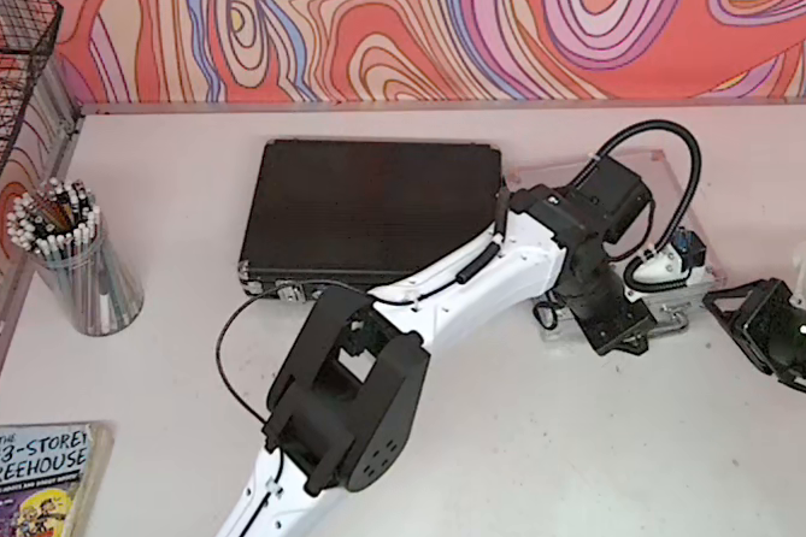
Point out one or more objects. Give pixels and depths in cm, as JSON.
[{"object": "treehouse children's book", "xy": [24, 519], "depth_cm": 83.9}, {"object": "clear plastic pencil jar", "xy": [56, 218], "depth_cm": 91.1}]
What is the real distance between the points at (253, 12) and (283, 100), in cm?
15.2
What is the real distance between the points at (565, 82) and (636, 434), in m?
0.52
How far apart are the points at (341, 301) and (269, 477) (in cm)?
13.8
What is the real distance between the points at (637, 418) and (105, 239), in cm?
58.8
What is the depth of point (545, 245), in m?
0.71
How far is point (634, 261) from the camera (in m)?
0.86
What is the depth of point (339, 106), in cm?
125.8
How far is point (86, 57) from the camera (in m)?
1.19
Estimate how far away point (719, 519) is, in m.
0.87
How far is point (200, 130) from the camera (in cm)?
125.4
